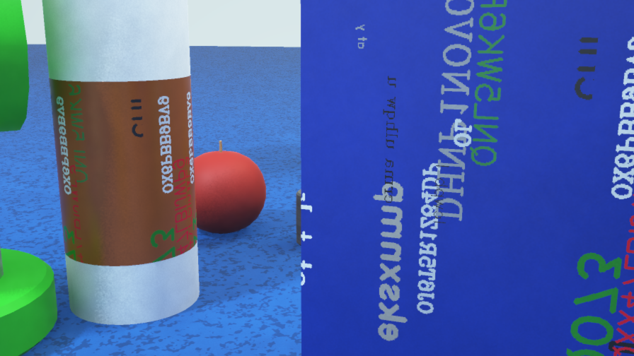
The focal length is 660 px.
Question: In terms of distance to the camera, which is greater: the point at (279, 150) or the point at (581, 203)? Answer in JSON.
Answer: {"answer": "point at (279, 150)"}

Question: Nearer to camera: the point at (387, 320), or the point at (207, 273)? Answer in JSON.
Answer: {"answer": "point at (387, 320)"}

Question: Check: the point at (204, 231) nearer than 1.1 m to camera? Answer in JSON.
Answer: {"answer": true}

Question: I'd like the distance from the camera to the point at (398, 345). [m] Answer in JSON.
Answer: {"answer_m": 0.261}

